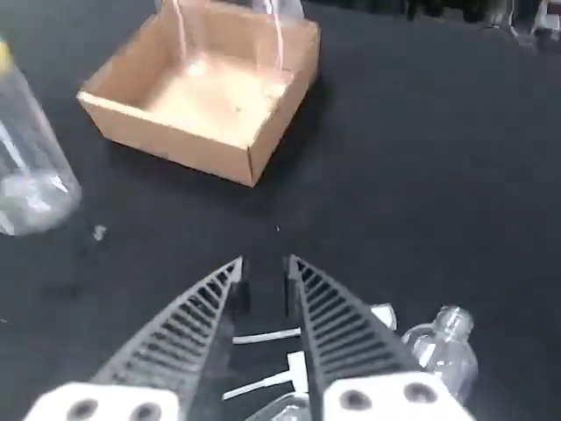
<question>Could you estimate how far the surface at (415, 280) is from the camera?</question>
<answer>Its depth is about 26.9 cm.</answer>
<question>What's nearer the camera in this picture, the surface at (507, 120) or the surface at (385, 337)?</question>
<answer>It looks like the surface at (385, 337) is nearer.</answer>
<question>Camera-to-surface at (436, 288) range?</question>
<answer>That's 26.6 cm.</answer>
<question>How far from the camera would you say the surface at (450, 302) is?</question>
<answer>The surface at (450, 302) sits about 26.1 cm away.</answer>
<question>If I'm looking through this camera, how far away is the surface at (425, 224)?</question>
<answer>Somewhere near 28.9 cm.</answer>
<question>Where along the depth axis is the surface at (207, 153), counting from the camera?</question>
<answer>29.7 cm.</answer>
